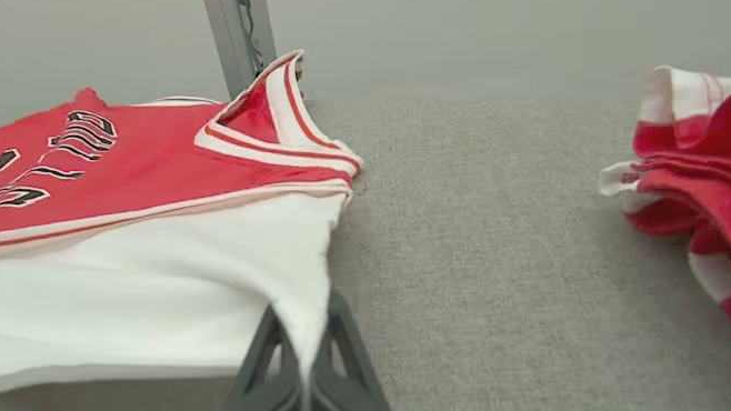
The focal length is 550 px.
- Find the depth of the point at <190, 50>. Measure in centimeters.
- 63.1 centimeters
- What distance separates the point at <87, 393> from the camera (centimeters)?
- 16.9 centimeters
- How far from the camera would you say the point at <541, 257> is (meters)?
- 0.212 meters
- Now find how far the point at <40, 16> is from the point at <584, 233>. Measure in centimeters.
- 62.2 centimeters
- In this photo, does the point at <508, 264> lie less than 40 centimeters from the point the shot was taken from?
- yep
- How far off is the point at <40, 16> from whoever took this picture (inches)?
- 23.3 inches
